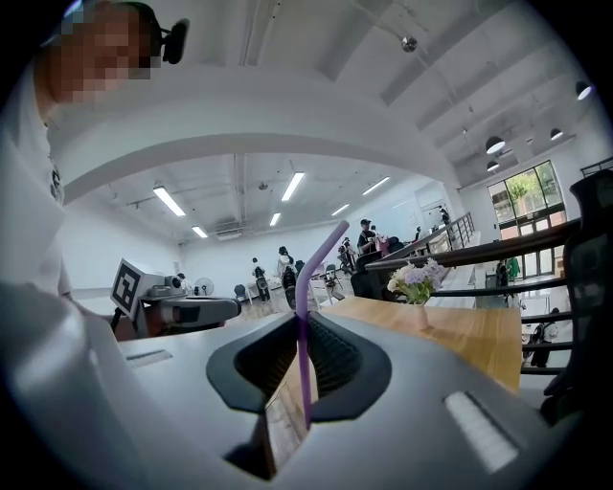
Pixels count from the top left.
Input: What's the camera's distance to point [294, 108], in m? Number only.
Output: 1.09
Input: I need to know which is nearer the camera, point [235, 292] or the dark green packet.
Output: Not visible
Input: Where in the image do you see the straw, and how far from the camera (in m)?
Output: [305, 288], 0.10 m
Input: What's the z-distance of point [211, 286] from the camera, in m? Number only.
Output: 5.16
